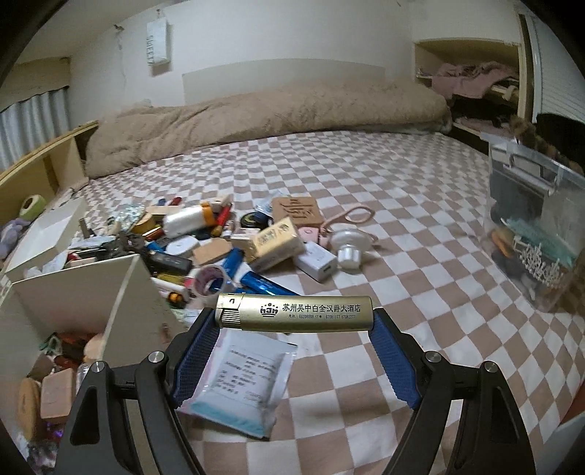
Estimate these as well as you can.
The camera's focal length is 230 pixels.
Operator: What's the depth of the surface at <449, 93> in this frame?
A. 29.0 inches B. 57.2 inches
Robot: A.
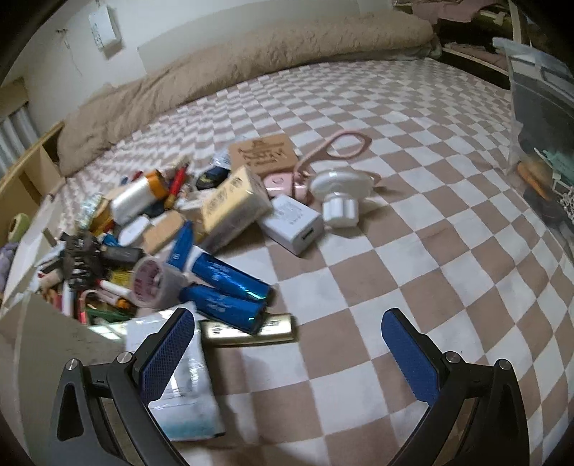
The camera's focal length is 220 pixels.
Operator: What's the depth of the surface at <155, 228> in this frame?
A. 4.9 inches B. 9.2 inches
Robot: B.
